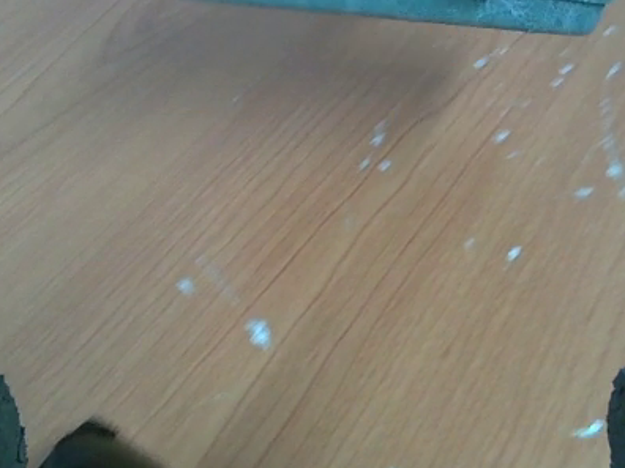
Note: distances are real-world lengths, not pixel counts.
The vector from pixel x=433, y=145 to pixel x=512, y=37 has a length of 0.099 m.
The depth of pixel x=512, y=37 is 0.342 m.
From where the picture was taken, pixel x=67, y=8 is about 0.379 m away.
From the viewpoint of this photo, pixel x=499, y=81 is 0.321 m away.
